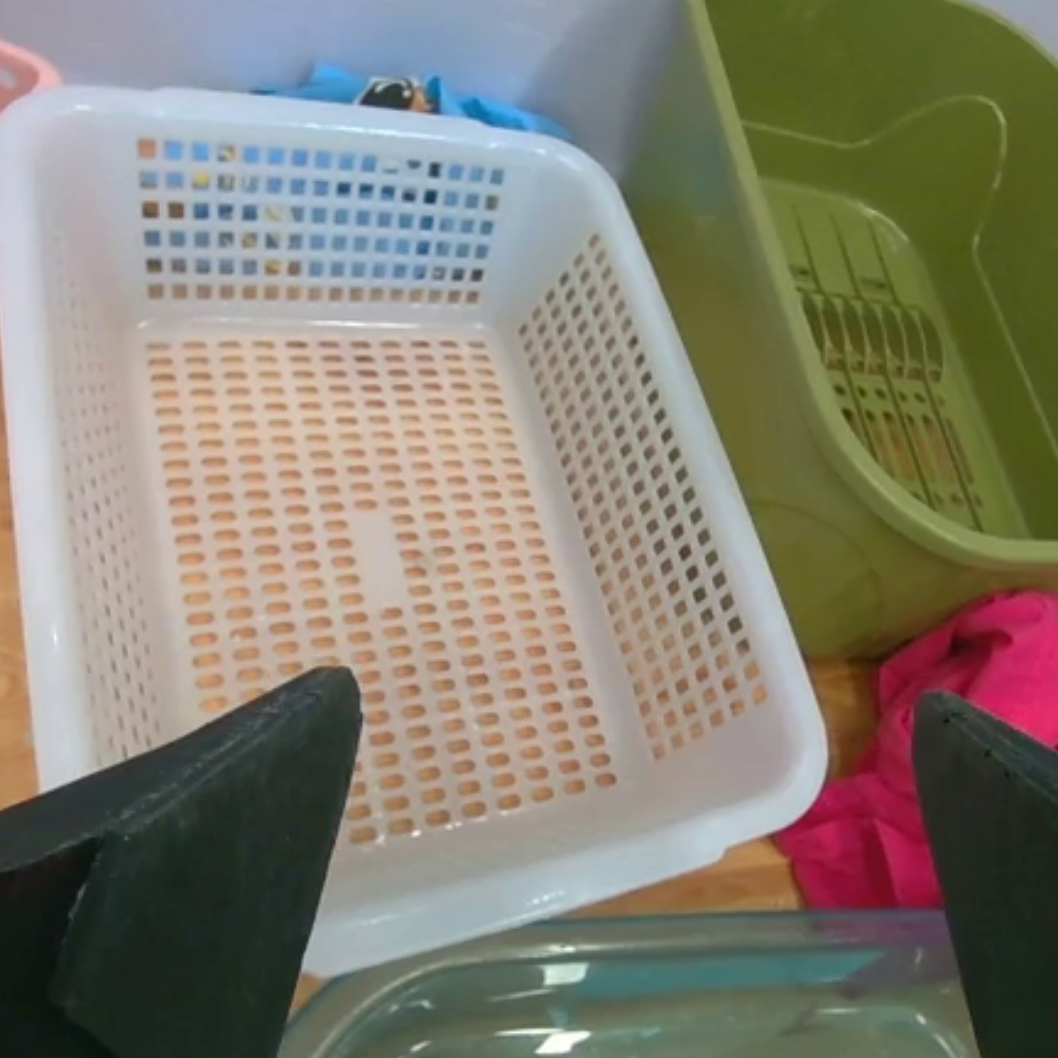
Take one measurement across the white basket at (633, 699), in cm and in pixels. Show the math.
Real size ~ 26.7 cm
Edges: (21, 581), (700, 392)
Apparent size = sqrt((700 - 21)**2 + (581 - 392)**2) = 705 px
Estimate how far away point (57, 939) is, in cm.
7.5
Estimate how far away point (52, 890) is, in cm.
7.4
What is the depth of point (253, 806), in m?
0.111
